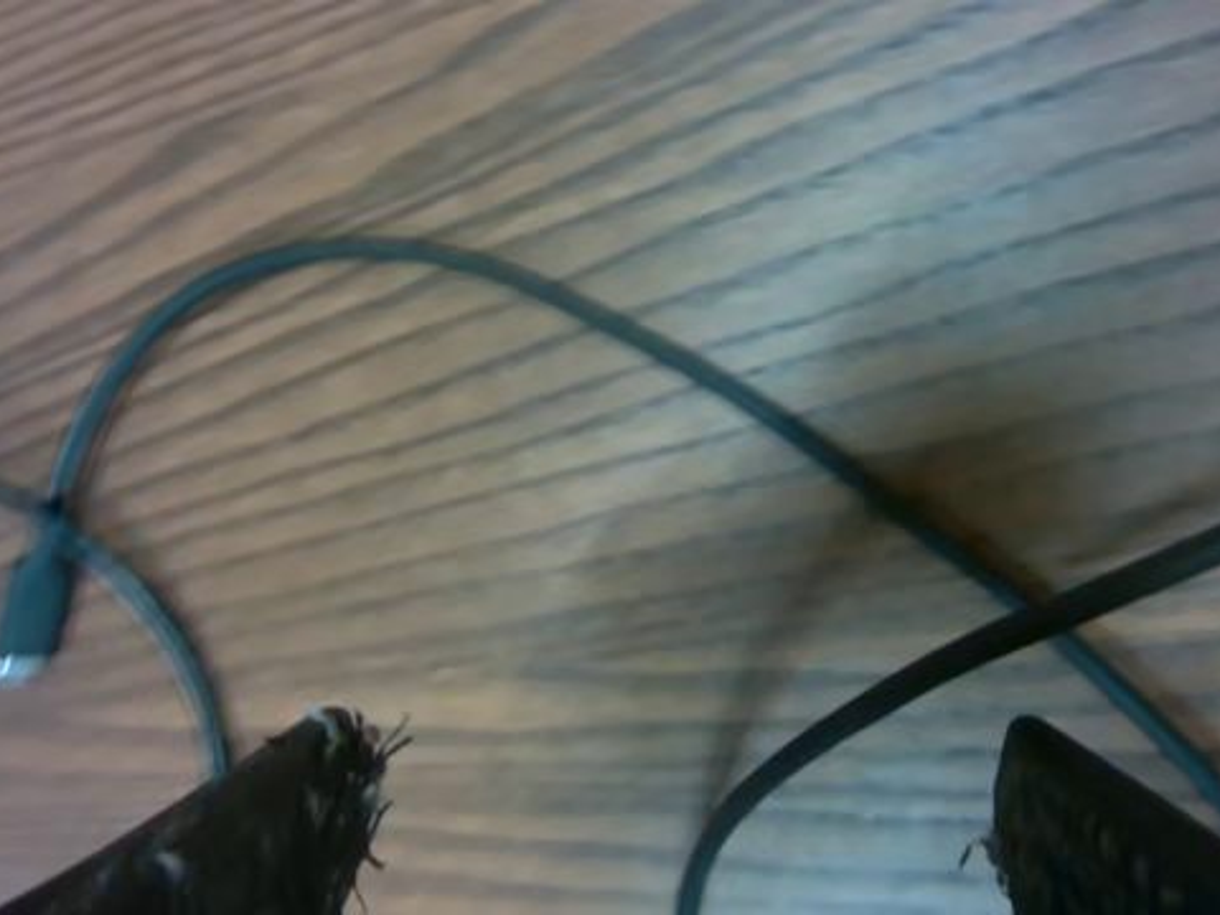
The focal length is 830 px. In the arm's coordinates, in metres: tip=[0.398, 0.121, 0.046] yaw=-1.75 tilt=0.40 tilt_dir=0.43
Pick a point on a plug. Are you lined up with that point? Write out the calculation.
Plug: at (36, 598)
Going straight down, the gripper lands at: (766, 621)
Error right in the image ≈ -0.169 m
Error up in the image ≈ -0.008 m, ignoring height (the point only appears above the landing spot because of the viewpoint)
Image right, in the arm's axes = (cos(yaw), sin(yaw)) = (cos(-1.75), sin(-1.75)) = (-0.178, -0.984)
Image up, in the arm's axes = (-sin(yaw), cos(yaw)) = (0.984, -0.178)
Move = error right * image right + error up * image up = -0.169 * (-0.178, -0.984) + (-0.008) * (0.984, -0.178) = (0.022, 0.168) m
Target = tip + move = (0.398, 0.121) + (0.022, 0.168) = (0.420, 0.289) m
Distance to move = sqrt(0.022^2 + 0.168^2) = 0.169 m
Lined up (within 0.02 m)? 0.169 >= 0.02, so no
